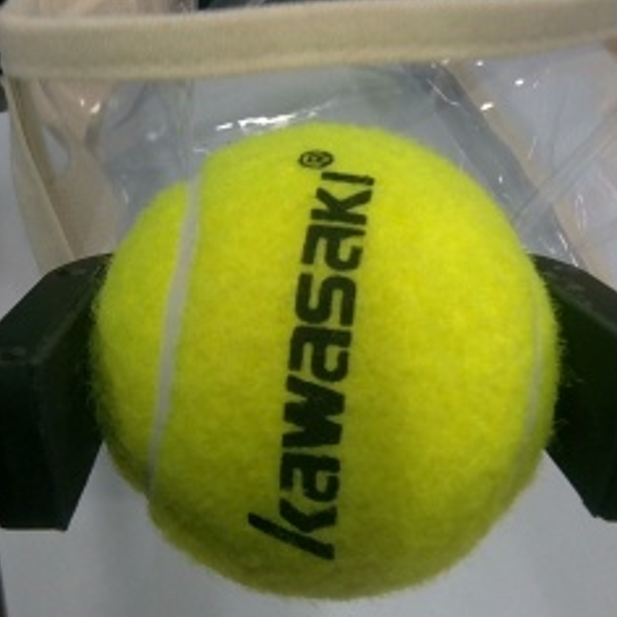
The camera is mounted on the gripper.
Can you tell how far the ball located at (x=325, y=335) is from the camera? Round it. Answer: 6 centimeters
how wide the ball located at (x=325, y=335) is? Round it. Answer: 6 centimeters
